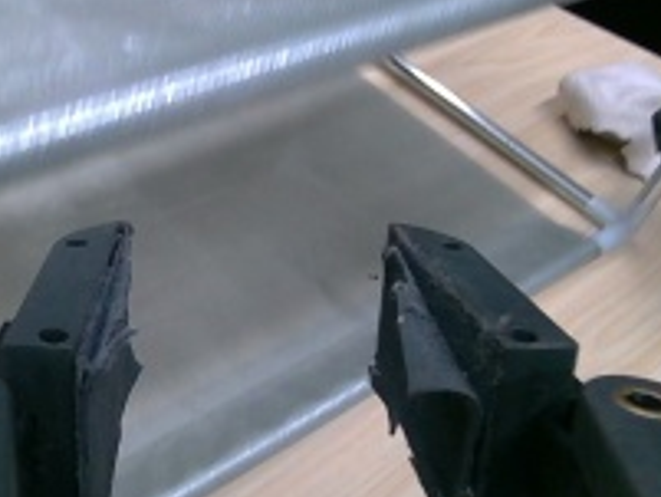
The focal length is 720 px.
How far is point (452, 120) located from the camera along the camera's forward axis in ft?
1.568

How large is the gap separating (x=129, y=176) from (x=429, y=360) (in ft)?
1.074

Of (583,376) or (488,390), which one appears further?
(583,376)

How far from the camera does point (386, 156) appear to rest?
43.9 centimetres

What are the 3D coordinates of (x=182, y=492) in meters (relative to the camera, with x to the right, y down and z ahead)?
(-0.057, 0.094, 0.270)

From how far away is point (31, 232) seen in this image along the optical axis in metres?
0.342

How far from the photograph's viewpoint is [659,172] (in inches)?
16.25

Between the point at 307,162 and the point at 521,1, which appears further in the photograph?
the point at 307,162

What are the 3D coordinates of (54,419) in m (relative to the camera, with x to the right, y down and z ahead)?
(-0.028, 0.018, 0.070)

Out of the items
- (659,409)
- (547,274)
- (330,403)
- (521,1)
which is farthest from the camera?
(547,274)

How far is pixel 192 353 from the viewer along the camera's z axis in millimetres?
314

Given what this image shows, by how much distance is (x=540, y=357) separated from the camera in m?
0.076

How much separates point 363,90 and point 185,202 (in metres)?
0.164

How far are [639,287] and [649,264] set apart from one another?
21 mm

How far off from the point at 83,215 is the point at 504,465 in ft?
1.037

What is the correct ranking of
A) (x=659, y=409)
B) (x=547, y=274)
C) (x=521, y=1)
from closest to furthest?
(x=659, y=409) → (x=521, y=1) → (x=547, y=274)

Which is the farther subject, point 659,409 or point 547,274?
point 547,274

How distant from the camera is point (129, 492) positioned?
0.870 ft

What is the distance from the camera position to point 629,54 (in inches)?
22.91

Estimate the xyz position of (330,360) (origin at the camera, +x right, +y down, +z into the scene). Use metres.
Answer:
(-0.001, 0.050, 0.328)

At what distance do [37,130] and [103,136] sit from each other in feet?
0.051

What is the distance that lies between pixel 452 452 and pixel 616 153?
44.2 centimetres

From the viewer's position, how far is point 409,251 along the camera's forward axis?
0.332 feet
